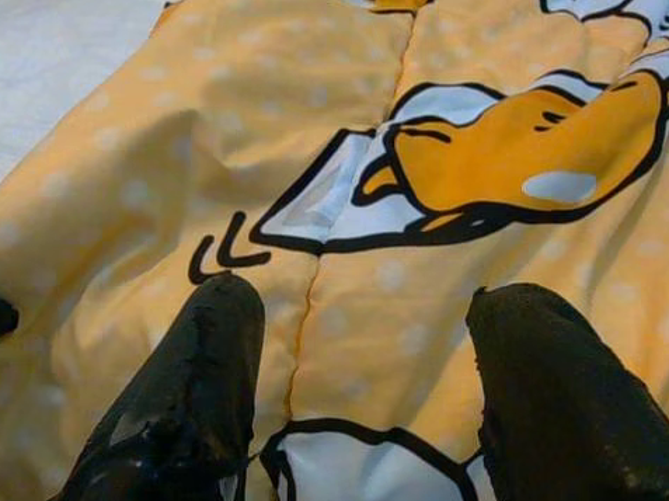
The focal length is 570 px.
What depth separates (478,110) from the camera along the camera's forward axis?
11.88 inches

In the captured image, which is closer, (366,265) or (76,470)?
(76,470)

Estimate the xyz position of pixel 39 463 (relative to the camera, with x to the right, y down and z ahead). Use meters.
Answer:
(-0.136, 0.099, 0.259)

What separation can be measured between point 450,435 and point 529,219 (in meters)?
0.090

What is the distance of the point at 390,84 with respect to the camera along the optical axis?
31.5 centimetres

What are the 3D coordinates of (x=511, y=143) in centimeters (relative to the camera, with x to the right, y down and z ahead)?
(8.1, -4.9, 26.3)

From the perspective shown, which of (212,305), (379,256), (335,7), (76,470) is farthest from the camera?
(335,7)

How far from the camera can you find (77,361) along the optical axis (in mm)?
228

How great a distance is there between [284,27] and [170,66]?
6.8 cm

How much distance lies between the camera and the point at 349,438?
0.709 feet

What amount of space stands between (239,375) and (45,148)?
0.686ft

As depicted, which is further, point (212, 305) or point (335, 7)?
point (335, 7)

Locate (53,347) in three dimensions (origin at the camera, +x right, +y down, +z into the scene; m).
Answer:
(-0.117, 0.041, 0.235)

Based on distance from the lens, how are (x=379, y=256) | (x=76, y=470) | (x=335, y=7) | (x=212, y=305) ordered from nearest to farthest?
(x=76, y=470), (x=212, y=305), (x=379, y=256), (x=335, y=7)

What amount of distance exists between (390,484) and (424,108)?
0.604 ft

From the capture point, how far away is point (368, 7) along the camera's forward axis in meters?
0.363

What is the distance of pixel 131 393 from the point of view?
0.068 metres

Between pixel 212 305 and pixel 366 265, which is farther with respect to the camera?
pixel 366 265

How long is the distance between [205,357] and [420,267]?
0.154m

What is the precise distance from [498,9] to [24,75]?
331mm

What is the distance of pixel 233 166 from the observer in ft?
0.818

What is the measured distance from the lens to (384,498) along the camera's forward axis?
8.64 inches

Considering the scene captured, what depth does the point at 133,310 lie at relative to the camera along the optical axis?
8.91 inches
